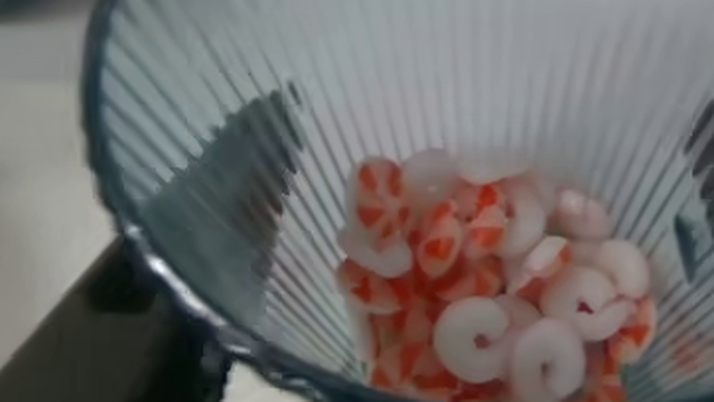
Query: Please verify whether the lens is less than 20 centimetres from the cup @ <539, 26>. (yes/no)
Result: yes
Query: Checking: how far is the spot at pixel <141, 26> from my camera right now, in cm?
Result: 9.1
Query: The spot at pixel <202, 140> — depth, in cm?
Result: 10.4
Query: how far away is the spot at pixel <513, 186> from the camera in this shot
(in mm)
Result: 142
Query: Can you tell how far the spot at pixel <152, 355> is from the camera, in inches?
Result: 3.1
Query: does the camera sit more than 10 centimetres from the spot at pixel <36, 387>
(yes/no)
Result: no
